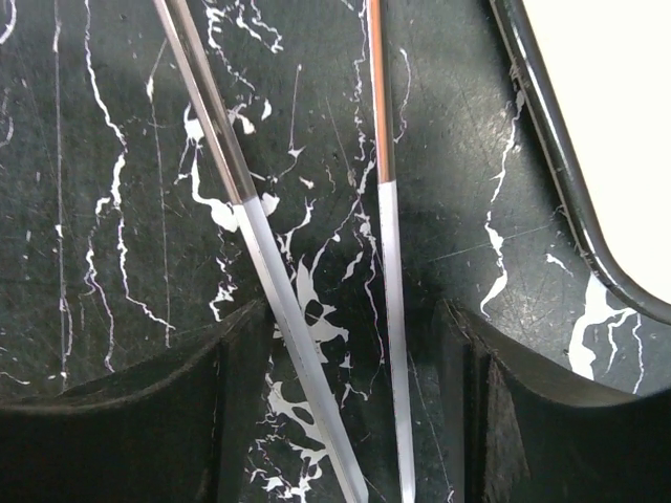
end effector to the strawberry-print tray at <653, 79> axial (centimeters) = 4.1
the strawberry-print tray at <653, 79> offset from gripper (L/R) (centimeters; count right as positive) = +9.0
